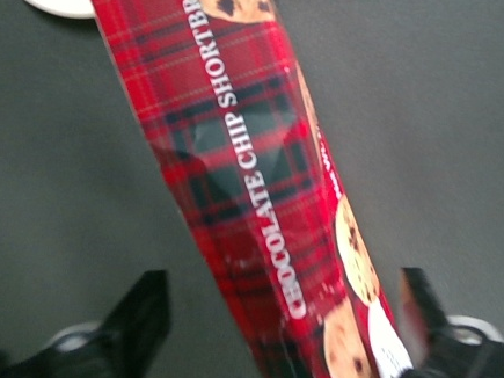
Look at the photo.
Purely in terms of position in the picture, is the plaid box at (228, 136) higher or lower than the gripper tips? In the picture, the plaid box at (228, 136) appears higher than the gripper tips.
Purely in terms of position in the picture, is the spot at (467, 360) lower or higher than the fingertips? The spot at (467, 360) is lower in the picture.
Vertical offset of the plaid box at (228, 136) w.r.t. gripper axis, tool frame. Aligning the fingers with the plaid box at (228, 136), as seen in the wrist camera, takes a vertical move of 0.059 m up.
